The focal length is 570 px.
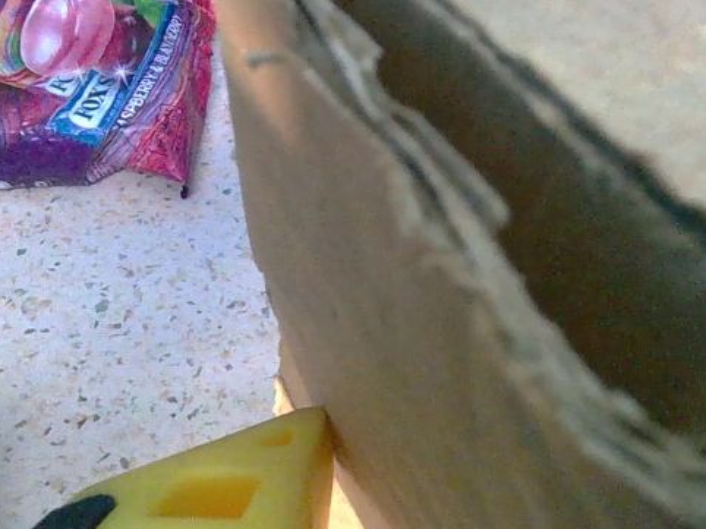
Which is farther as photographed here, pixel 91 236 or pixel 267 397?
pixel 91 236

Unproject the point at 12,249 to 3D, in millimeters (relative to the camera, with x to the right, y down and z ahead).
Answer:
(-120, -5, 208)

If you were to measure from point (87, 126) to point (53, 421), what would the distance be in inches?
3.89

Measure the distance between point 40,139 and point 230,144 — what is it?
2.76 inches

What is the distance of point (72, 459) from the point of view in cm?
16.9

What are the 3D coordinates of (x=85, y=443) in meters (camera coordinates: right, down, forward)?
(-0.077, 0.051, 0.172)

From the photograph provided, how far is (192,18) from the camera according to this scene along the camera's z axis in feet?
0.84

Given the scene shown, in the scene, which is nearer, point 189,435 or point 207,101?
point 189,435

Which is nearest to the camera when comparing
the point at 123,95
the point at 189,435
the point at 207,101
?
the point at 189,435

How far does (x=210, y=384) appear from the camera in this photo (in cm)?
18.3

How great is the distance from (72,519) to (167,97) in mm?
182

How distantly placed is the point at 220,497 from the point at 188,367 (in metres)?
0.12

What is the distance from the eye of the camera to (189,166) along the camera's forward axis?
21.8 centimetres

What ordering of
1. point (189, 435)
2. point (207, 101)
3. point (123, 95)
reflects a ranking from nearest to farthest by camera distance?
1. point (189, 435)
2. point (123, 95)
3. point (207, 101)

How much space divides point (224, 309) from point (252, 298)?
1.0cm

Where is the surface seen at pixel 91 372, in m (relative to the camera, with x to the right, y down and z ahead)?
(-0.081, 0.033, 0.184)

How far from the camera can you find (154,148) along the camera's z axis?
21.3 centimetres

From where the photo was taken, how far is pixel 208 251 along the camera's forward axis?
211 millimetres

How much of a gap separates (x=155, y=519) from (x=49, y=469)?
0.410 ft

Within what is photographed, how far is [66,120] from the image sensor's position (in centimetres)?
20.2

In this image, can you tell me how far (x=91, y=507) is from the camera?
66mm

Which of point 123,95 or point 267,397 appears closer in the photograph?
point 267,397

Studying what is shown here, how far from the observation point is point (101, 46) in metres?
0.22
